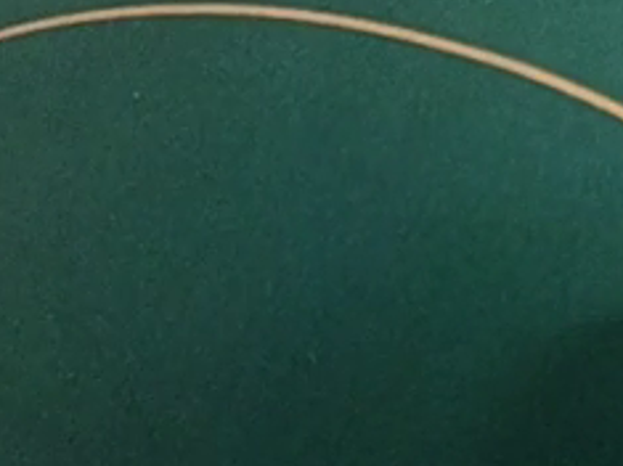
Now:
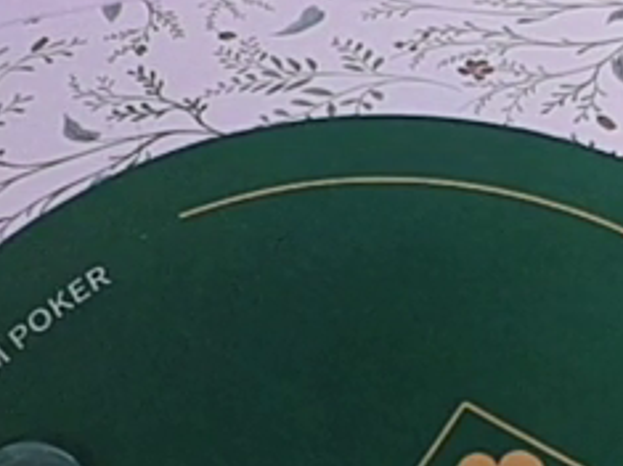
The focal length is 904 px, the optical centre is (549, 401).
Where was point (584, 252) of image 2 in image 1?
[280, 118]
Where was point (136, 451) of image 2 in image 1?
out of view
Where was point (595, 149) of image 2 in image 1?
out of view
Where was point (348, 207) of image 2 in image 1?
out of view
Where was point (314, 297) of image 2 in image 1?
out of view
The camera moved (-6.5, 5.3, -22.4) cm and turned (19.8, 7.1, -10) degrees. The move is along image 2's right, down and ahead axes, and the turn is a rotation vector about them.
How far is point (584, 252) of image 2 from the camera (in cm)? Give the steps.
In image 1: (280, 118)
Lens distortion: too large to triangulate
Estimated depth ≈ 35.1 cm
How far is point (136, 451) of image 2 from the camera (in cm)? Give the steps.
In image 1: out of view, so can't triangulate
Estimated depth ≈ 29.7 cm
